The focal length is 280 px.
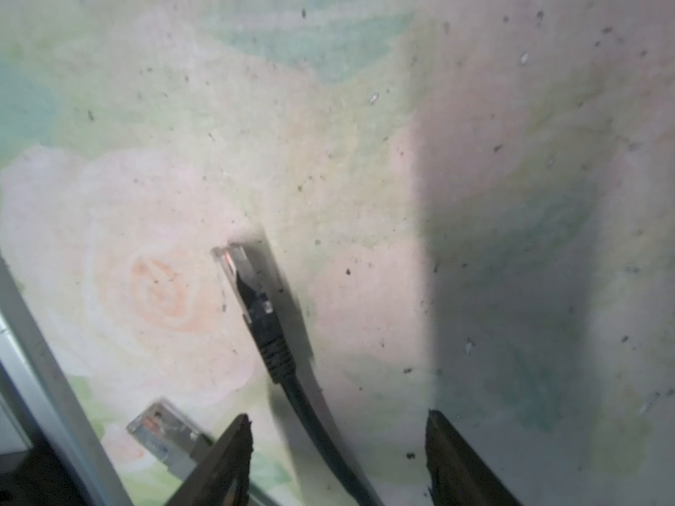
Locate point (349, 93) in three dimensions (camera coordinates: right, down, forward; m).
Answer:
(0.003, -0.041, 0.081)

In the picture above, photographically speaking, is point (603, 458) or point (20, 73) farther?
point (603, 458)

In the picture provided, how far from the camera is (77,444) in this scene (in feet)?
0.368

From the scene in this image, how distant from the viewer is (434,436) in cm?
8.3

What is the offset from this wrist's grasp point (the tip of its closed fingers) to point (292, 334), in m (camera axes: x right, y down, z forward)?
(-0.014, -0.027, 0.008)

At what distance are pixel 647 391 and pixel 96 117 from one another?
0.210 m

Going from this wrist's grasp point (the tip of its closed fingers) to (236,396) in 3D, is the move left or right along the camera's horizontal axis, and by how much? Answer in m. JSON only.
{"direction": "left", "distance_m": 0.037}

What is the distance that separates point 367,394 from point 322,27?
0.112 m

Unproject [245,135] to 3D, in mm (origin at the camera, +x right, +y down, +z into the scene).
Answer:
(-27, -31, 83)

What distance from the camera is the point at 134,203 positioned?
3.44 inches

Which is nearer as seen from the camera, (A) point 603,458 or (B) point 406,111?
(B) point 406,111

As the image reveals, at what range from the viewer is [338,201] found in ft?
0.290

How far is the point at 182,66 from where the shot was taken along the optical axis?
0.078 m

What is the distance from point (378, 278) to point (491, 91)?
0.195 feet

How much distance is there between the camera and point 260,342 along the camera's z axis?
3.34 inches

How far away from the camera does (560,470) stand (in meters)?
0.121

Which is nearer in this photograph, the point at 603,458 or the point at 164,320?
the point at 164,320

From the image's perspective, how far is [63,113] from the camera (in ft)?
0.264

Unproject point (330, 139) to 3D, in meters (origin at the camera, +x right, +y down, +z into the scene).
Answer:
(-0.002, -0.030, 0.084)

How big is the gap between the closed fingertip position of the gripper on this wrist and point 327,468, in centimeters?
4.1

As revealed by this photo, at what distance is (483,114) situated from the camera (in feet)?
0.271

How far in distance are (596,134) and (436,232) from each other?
0.051 meters

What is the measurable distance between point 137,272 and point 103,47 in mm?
59

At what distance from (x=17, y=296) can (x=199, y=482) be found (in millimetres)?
92

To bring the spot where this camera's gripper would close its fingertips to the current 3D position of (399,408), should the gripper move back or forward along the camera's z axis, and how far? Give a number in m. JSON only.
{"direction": "forward", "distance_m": 0.018}
